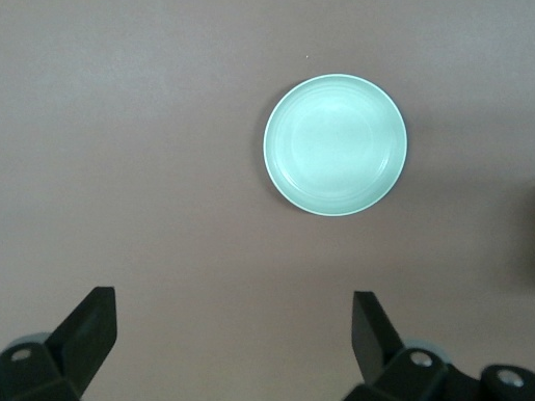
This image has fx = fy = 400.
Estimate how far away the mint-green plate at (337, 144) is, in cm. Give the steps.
True size ≈ 18.3 cm
Edge pixels: (264, 144), (406, 144)
Size in pixels = 406 − 264 = 142 px
Depth = focal length × true size / size in pixels = 400 × 18.3 / 142 = 51.5 cm
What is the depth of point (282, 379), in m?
0.585
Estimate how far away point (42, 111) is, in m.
0.547
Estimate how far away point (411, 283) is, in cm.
55.8
